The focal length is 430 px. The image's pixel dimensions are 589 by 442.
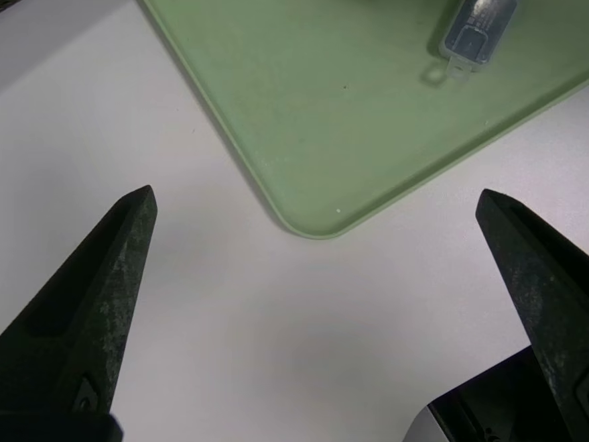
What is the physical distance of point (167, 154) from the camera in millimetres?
318

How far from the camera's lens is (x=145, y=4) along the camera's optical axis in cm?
31.2

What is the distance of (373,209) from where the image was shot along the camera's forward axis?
0.310 metres

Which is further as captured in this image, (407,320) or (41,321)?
(407,320)

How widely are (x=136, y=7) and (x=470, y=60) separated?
241 millimetres

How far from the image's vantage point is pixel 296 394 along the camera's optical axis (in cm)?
32.4

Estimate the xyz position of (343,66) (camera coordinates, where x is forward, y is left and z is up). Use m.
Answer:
(0.307, -0.035, 0.110)

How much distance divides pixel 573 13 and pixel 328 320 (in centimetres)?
27.5

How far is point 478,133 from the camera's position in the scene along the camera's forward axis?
0.305 m

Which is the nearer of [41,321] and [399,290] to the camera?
[41,321]

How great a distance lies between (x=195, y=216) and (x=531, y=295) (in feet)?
0.838

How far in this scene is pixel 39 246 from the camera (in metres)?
0.326

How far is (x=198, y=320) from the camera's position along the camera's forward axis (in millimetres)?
324

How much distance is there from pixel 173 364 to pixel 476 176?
0.262 meters

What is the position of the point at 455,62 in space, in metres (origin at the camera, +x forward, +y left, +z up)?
(0.300, -0.112, 0.110)

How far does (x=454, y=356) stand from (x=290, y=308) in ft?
0.408

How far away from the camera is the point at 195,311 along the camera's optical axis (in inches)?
12.74

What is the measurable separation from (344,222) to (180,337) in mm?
150

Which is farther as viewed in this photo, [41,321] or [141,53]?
[141,53]

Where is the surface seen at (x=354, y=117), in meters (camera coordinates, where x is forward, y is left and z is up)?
(0.308, -0.043, 0.074)

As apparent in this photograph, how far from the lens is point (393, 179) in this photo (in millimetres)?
310
